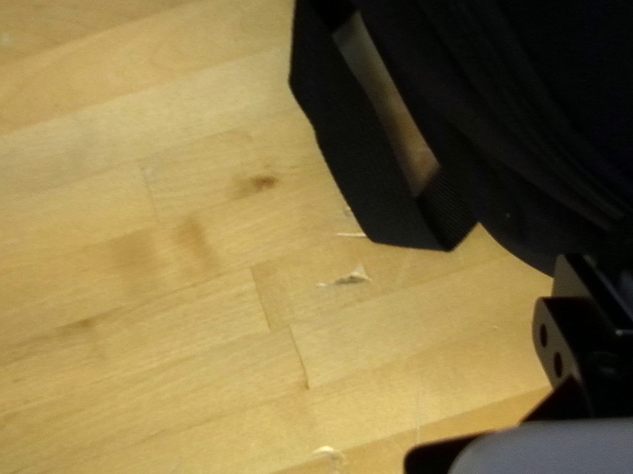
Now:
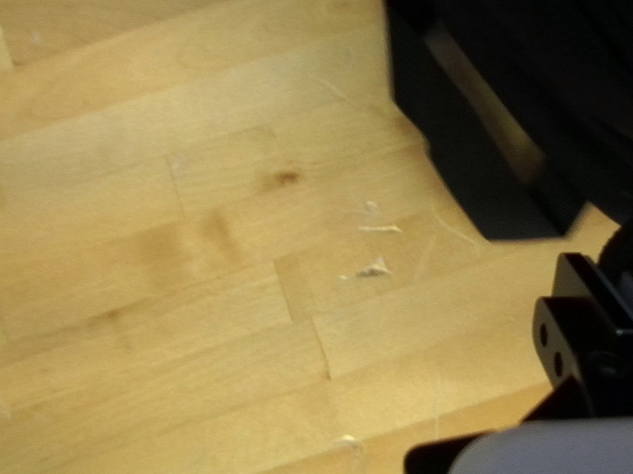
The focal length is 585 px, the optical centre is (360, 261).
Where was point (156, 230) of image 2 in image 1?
[130, 236]
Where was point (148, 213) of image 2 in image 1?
[122, 219]
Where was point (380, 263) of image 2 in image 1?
[360, 270]
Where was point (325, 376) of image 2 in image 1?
[304, 385]
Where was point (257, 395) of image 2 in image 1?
[233, 406]
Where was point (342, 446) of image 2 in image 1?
[321, 457]
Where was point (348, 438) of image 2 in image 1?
[328, 450]
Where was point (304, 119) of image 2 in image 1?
[281, 121]
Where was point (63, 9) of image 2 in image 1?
[32, 9]
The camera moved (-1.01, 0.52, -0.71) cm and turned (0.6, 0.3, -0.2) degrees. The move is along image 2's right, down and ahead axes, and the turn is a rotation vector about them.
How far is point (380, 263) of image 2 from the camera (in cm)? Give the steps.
In image 1: (360, 270)
Lens distortion: small
Without the rotation = (360, 270) rotated by (-0.6, -0.3, 0.2) degrees = (357, 276)
Disparity in x = 357 - 380 = -23 px
Pixels from centre = 357 - 360 = -3 px
Depth = (focal length * move right - pixels from centre * move ahead) / disparity = (585 * (-1.01) - (-3) * (-0.71)) / (-23) = (-590.85 - 2.13) / (-23) = -592.98 / (-23) = 25.8 cm
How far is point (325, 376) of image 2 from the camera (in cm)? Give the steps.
In image 1: (304, 385)
Lens distortion: small
Without the rotation = (304, 385) rotated by (-0.6, -0.3, 0.2) degrees = (300, 391)
Disparity in x = 300 - 325 = -25 px
Pixels from centre = 300 - 360 = -60 px
Depth = (focal length * move right - pixels from centre * move ahead) / disparity = (585 * (-1.01) - (-60) * (-0.71)) / (-25) = (-590.85 - 42.6) / (-25) = -633.45 / (-25) = 25.3 cm
